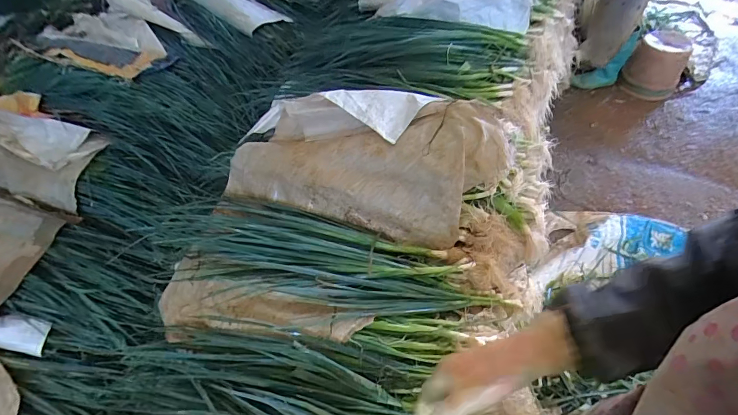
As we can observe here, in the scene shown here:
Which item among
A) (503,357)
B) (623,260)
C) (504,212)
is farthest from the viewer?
(623,260)

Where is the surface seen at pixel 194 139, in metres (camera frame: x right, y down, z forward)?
(-0.597, -0.232, 1.292)

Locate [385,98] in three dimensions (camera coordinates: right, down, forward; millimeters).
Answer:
(38, -248, 857)

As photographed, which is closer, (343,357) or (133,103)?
(343,357)

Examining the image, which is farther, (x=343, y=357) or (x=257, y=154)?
(x=257, y=154)

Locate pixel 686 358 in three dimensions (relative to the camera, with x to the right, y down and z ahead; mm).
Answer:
(190, 90, 226)

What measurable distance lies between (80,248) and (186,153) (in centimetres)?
41.6

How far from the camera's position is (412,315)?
26.62 inches

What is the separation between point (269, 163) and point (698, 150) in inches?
74.18

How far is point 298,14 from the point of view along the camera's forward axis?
1.794m

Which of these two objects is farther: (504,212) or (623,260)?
(623,260)

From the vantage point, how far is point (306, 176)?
2.779 feet

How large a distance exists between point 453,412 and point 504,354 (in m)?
0.074

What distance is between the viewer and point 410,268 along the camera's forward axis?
70.7 cm

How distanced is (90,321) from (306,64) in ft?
3.095

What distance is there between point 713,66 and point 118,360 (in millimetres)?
2956

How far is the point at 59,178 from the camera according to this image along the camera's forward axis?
1.121 m

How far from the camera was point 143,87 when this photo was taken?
1232 millimetres

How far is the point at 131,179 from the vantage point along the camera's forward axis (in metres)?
1.211

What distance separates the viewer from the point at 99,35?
146.3 centimetres

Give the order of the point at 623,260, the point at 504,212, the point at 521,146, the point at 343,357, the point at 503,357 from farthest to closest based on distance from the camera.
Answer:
1. the point at 623,260
2. the point at 521,146
3. the point at 504,212
4. the point at 343,357
5. the point at 503,357

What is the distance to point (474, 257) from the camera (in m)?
0.738

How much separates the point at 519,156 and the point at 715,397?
26.25 inches
